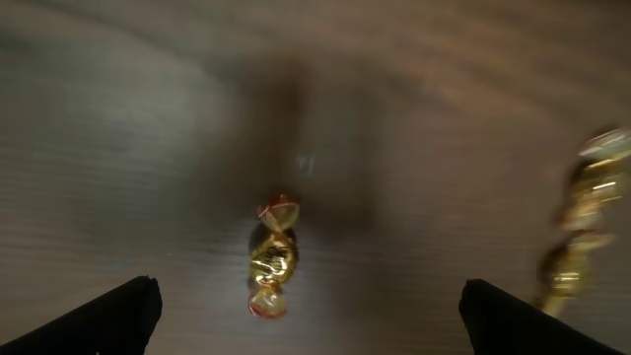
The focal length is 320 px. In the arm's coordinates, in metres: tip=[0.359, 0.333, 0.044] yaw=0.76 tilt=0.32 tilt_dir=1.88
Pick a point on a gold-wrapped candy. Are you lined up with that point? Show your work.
Gold-wrapped candy: at (271, 258)
Spot straight below the gripper: (298, 218)
Error right in the image ≈ -0.013 m
Error up in the image ≈ -0.015 m
Image right, in the arm's axes = (cos(yaw), sin(yaw)) = (cos(0.76), sin(0.76)) = (0.725, 0.689)
Image up, in the arm's axes = (-sin(yaw), cos(yaw)) = (-0.689, 0.725)
Move = error right × image right + error up × image up = -0.013 × (0.725, 0.689) + (-0.015) × (-0.689, 0.725) = (0.001, -0.020) m
New position = tip + move = (0.359, 0.333) + (0.001, -0.020) = (0.360, 0.313) m
Distance to move = √(0.001² + (-0.020)²) = 0.02002 m
Lined up (within 0.02 m)? 0.02002 ≥ 0.02, so no
